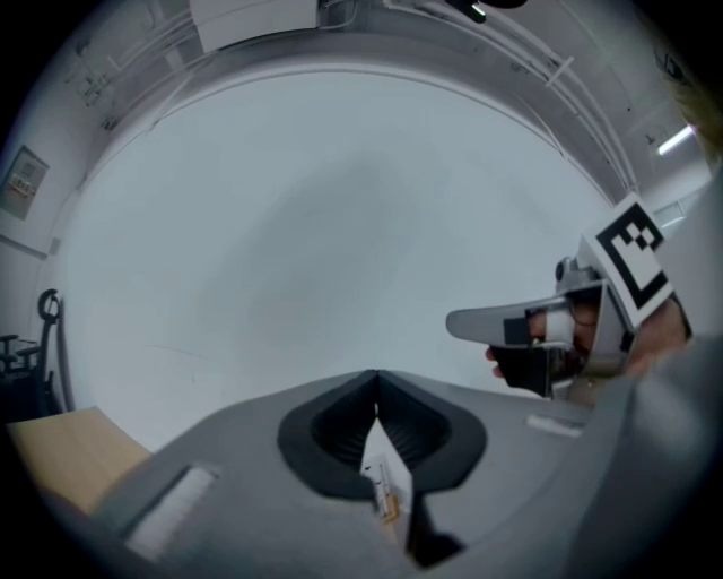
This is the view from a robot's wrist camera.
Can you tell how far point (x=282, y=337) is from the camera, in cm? 24.8 centimeters
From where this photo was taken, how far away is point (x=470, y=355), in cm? 28.6 centimeters
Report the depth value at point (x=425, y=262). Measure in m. 0.302 meters
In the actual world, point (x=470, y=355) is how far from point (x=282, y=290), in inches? 14.1 inches
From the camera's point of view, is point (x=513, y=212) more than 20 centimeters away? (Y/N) Y
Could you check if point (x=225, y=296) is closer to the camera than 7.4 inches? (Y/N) N
